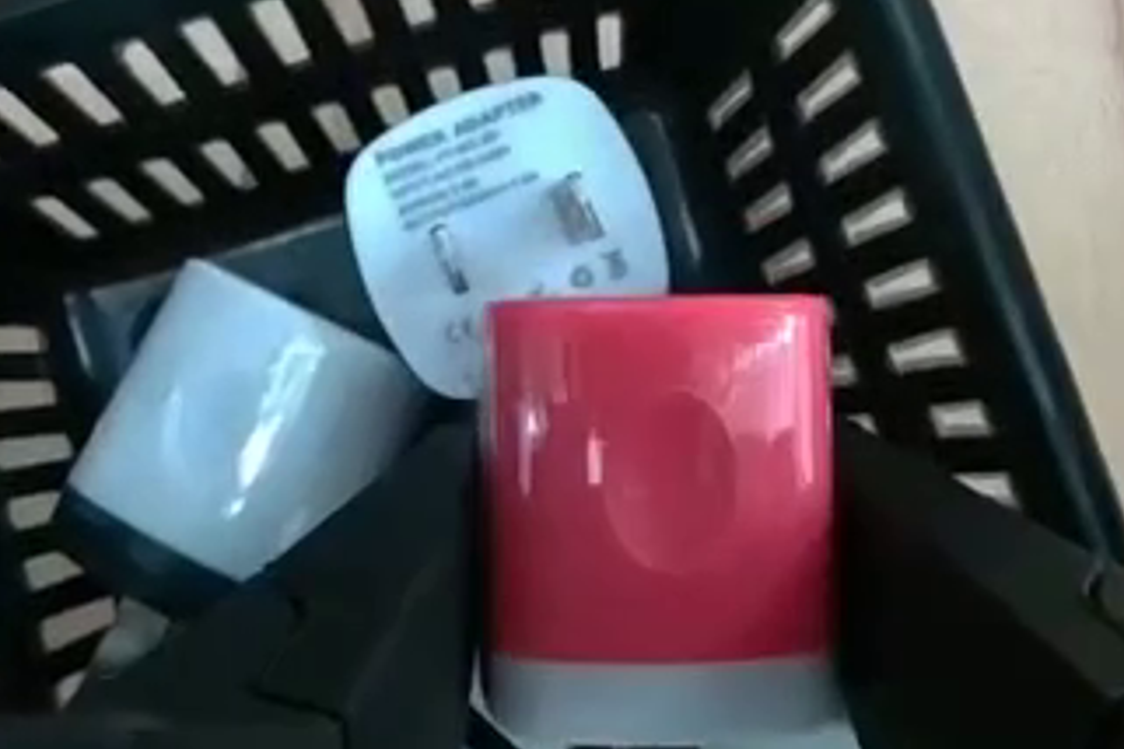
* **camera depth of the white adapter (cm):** 11
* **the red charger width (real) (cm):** 3
